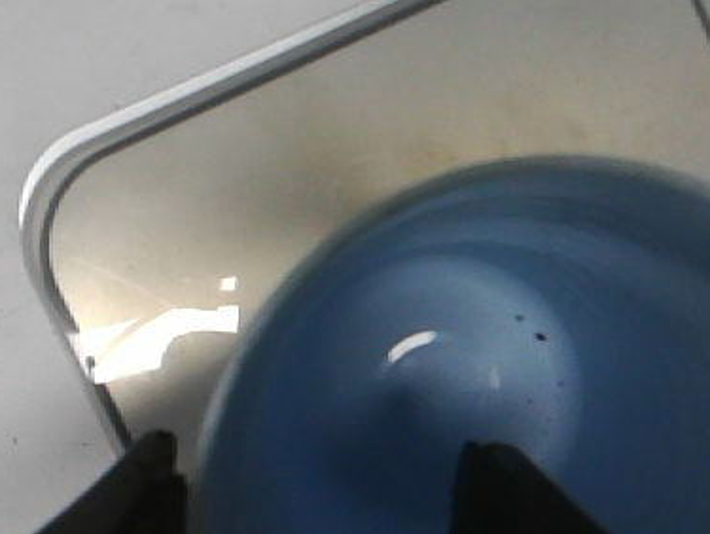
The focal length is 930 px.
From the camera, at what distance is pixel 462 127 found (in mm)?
175

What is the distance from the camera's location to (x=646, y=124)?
0.588 feet

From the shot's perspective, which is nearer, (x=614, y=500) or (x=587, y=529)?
(x=587, y=529)

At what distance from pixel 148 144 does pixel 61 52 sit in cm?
5.2

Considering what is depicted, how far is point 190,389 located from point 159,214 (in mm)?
33

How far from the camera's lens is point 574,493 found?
7.12 inches

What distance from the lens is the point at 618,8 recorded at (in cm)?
17.9

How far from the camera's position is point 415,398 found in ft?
0.613

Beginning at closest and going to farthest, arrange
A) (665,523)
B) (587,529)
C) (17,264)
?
(587,529)
(665,523)
(17,264)

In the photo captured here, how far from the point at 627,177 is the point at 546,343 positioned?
37 mm

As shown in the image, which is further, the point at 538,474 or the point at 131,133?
the point at 131,133

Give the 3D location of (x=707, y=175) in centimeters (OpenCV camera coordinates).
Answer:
(6.7, -1.8, 18.1)

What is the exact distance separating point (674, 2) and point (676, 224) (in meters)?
0.044

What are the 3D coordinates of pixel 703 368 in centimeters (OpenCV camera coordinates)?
(6.2, 1.8, 16.7)

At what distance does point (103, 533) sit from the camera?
0.091 metres

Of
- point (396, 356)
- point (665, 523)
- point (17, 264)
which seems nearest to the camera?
point (665, 523)

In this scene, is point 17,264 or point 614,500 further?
point 17,264

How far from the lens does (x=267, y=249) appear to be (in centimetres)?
17.3

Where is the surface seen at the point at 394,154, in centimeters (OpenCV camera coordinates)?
(0.7, -2.1, 17.4)

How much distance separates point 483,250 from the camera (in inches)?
7.11

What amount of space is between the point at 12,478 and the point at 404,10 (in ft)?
0.436

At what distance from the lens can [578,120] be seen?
178 mm
